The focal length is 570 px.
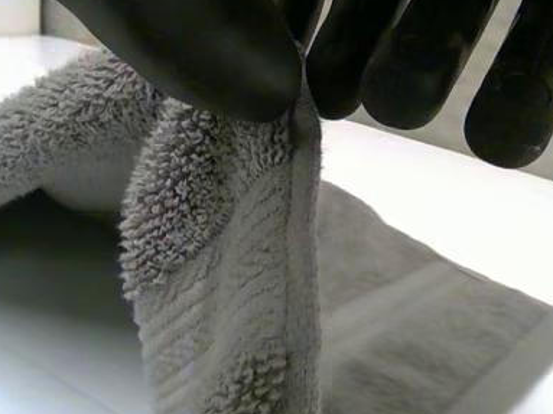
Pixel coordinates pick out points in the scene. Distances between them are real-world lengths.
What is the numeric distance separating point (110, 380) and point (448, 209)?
1.180ft

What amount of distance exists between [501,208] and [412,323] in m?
0.262

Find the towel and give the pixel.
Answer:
(230,297)

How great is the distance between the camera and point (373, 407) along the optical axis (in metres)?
0.278

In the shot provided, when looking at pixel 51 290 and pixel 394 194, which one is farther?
pixel 394 194

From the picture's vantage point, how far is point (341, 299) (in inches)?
13.61

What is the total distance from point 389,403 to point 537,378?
93 mm

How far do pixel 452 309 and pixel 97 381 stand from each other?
206 millimetres

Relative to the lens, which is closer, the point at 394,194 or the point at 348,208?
the point at 348,208

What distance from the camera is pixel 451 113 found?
67.5 centimetres

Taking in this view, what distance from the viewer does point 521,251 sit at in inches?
18.25

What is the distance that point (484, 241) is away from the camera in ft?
1.551

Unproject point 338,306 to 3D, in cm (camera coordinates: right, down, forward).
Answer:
(3.7, 5.8, 34.0)

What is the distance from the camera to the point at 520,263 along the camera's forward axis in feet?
1.454

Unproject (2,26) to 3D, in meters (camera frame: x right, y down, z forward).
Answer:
(-0.433, -0.287, 0.916)

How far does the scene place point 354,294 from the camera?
0.351 m

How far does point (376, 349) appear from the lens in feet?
1.027

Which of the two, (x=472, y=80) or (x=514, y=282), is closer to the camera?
(x=514, y=282)
